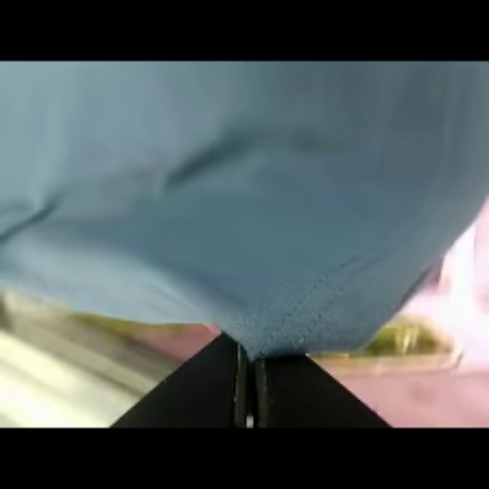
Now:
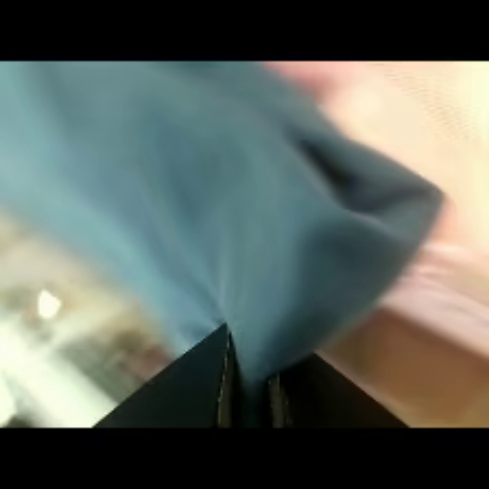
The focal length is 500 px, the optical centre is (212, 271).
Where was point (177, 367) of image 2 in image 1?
on the gripper
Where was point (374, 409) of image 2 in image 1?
on the gripper
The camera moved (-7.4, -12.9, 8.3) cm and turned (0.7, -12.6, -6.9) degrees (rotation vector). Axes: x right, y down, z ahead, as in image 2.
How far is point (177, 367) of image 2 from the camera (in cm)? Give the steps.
In image 1: it moves with the camera, so can't triangulate
Depth: about 13.3 cm
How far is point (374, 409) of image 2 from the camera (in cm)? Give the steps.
In image 1: it moves with the camera, so can't triangulate
Depth: about 10.9 cm
